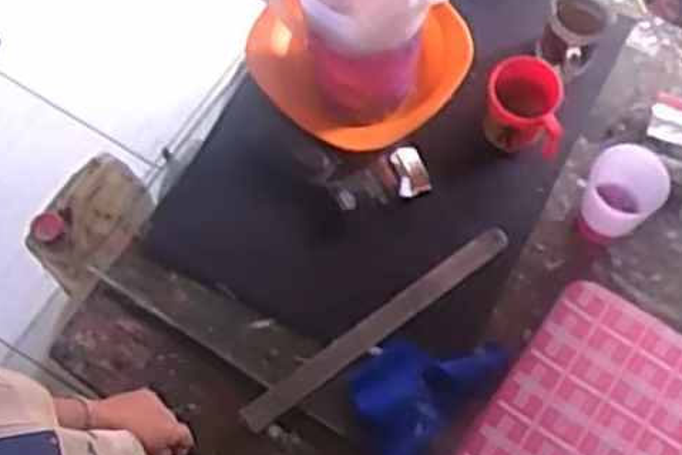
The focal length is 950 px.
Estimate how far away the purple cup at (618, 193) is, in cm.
97.8
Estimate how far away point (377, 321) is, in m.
0.97
